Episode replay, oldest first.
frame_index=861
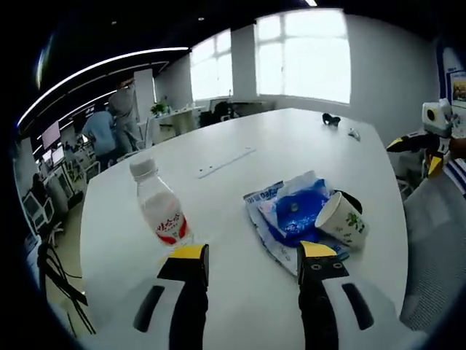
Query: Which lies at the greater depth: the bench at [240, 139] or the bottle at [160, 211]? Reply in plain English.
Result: Farther: the bench
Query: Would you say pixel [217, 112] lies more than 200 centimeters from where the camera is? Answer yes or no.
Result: Yes.
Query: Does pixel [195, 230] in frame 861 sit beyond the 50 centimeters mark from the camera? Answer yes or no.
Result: No.
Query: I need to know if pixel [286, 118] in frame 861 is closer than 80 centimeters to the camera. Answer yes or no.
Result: No.
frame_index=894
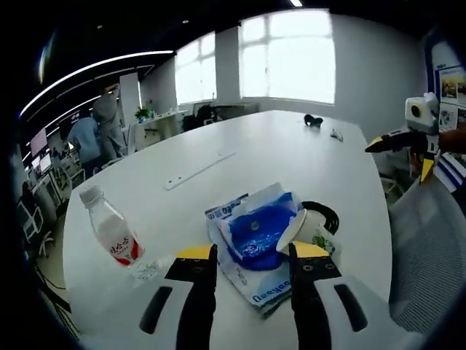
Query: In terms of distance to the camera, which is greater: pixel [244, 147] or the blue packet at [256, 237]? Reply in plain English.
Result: Farther: pixel [244, 147]
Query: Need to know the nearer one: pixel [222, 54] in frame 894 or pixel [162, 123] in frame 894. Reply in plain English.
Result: I'd say pixel [222, 54] in frame 894.
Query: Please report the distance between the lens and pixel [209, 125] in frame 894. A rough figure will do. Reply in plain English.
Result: Estimated at 113 centimeters.
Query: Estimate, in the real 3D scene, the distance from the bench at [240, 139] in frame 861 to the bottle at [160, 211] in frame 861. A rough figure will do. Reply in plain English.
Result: That's roughly 64 centimeters.
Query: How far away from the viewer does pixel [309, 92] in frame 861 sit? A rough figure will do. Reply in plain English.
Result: Close to 205 centimeters.
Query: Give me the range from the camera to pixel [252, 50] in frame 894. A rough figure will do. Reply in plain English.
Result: Roughly 208 centimeters from the viewpoint.
